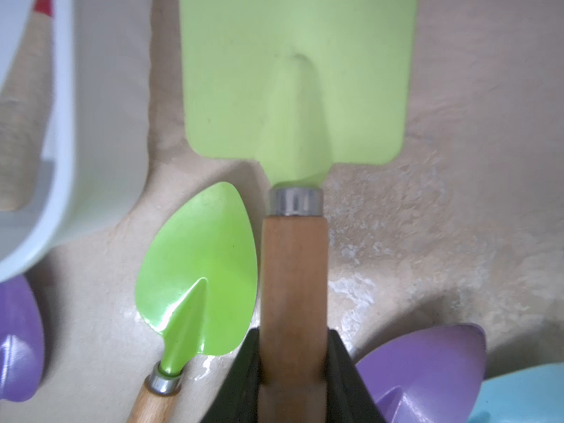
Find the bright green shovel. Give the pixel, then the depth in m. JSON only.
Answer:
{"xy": [200, 279], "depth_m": 0.152}

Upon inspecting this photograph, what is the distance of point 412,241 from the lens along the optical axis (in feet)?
0.481

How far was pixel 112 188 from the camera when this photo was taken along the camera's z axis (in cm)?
11.4

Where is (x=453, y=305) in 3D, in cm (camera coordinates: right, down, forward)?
(11.1, 5.6, 14.9)

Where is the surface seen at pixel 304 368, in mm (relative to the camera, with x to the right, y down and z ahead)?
(7, 42, 68)

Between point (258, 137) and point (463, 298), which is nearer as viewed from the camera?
point (258, 137)

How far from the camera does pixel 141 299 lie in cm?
15.2

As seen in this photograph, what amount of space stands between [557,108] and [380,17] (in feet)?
0.471

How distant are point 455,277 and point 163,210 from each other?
0.189 meters

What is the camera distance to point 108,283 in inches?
6.21

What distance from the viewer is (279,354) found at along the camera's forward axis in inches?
2.73

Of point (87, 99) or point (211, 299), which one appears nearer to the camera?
point (87, 99)

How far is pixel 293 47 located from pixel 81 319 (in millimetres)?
196

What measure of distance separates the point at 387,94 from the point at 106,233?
0.172 metres

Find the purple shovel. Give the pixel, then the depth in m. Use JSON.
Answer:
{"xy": [430, 362], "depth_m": 0.139}

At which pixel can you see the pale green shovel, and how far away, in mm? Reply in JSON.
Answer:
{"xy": [295, 80], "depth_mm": 82}

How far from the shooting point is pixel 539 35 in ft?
0.440

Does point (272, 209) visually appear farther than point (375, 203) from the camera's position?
No

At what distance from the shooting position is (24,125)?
0.114 m

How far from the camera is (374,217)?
0.147 m
